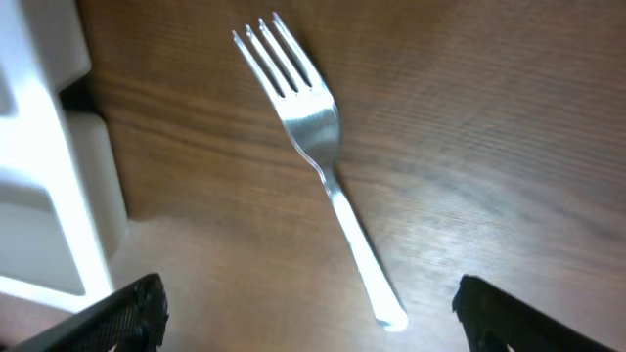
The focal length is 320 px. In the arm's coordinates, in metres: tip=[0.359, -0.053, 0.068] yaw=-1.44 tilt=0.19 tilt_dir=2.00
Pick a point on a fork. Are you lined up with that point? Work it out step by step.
Fork: pixel (300, 97)
Going straight down, the gripper lands at: (338, 175)
Gap right in the image ≈ -0.018 m
Gap up in the image ≈ 0.040 m
Image right, in the arm's axes = (cos(yaw), sin(yaw)) = (cos(-1.44), sin(-1.44)) = (0.130, -0.991)
Image up, in the arm's axes = (-sin(yaw), cos(yaw)) = (0.991, 0.130)
Move = gap right × image right + gap up × image up = -0.018 × (0.130, -0.991) + 0.040 × (0.991, 0.130) = (0.037, 0.023) m
Goal = tip + move = (0.359, -0.053) + (0.037, 0.023) = (0.396, -0.030) m
Distance to move = √(0.037² + 0.023²) = 0.044 m
Lined up (within 0.02 m)? 0.044 ≥ 0.02, so no
